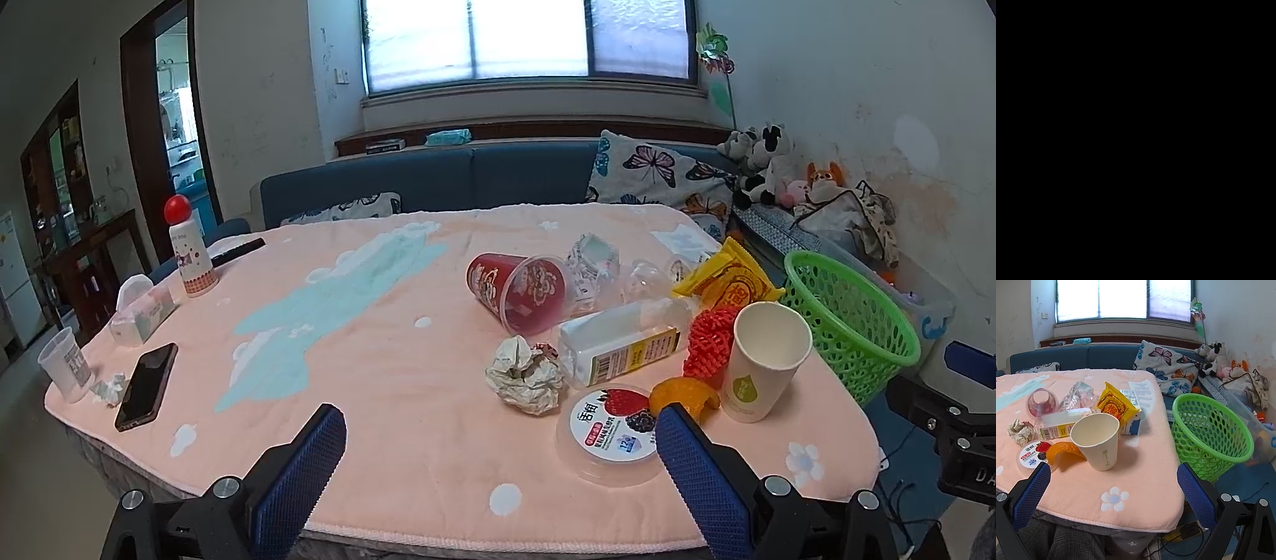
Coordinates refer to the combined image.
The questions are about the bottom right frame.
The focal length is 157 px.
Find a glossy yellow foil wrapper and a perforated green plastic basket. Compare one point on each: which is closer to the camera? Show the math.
Glossy yellow foil wrapper: at (1116, 405), depth ≈ 30.4 cm
Perforated green plastic basket: at (1211, 433), depth ≈ 47.6 cm
Compare the depths: 30.4 < 47.6
Closer to the camera: glossy yellow foil wrapper
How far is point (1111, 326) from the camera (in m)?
1.873
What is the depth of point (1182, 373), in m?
1.247
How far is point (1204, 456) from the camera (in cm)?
29.4
